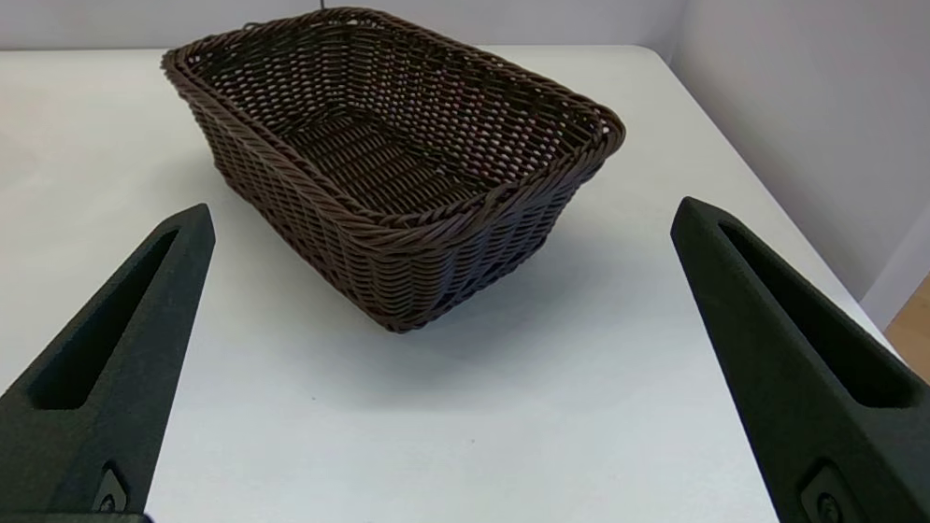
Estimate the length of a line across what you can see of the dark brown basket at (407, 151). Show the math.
Physical span ≈ 19.6 cm
Edge pixels: (283, 237), (443, 37)
Apparent span = sqrt((443 - 283)^2 + (237 - 37)^2) = 256 px
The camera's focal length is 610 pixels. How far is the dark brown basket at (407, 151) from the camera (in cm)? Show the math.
Distance = focal length * physical span / apparent span = 610 * 19.6 / 256 = 46.7 cm
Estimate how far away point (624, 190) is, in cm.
48.0
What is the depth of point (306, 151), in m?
0.51
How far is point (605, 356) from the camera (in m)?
0.35
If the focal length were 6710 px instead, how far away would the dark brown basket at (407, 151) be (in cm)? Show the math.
Distance = focal length * physical span / apparent span = 6710 * 19.6 / 256 = 513.7 cm
